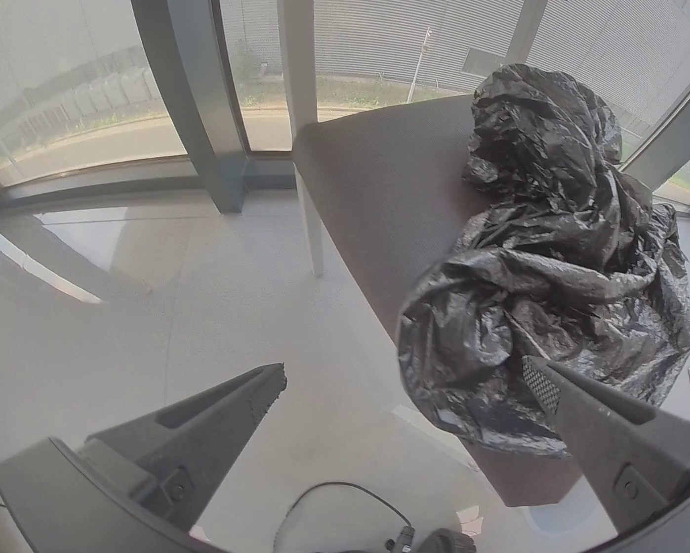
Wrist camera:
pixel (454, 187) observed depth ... 18.9 cm
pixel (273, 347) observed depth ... 56.5 cm
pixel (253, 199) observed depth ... 70.4 cm
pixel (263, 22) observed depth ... 35.2 cm
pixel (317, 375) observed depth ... 54.5 cm
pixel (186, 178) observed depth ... 65.3 cm
